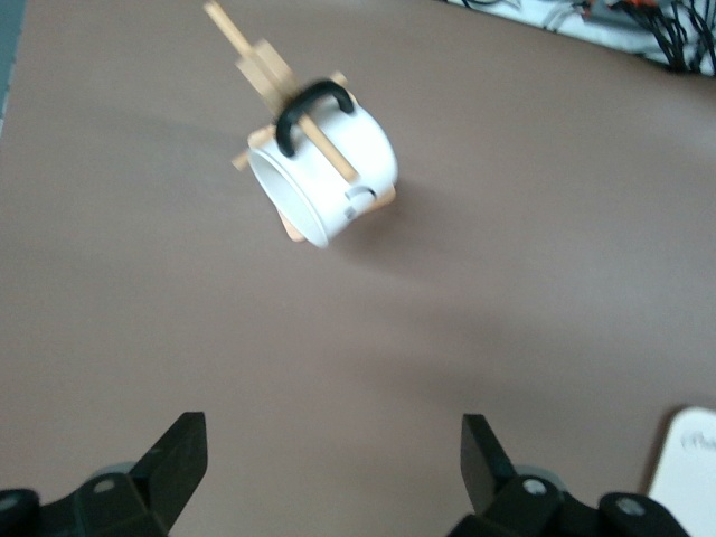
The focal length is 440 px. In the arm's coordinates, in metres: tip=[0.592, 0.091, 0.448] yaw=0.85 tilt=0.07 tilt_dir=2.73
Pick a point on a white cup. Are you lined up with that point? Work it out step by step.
White cup: pixel (307, 189)
Going straight down, the gripper lands at: (362, 311)
Gap right in the image: about -0.030 m
Gap up in the image: about 0.121 m
Image right, in the arm's axes = (cos(yaw), sin(yaw)) = (cos(0.85), sin(0.85)) = (0.660, 0.751)
Image up, in the arm's axes = (-sin(yaw), cos(yaw)) = (-0.751, 0.660)
Move = gap right * image right + gap up * image up = -0.030 * (0.660, 0.751) + 0.121 * (-0.751, 0.660) = (-0.111, 0.057) m
Goal = tip + move = (0.592, 0.091) + (-0.111, 0.057) = (0.481, 0.148) m
Distance to move = sqrt((-0.111)^2 + 0.057^2) = 0.125 m
Lined up (within 0.02 m)? 0.125 >= 0.02, so no
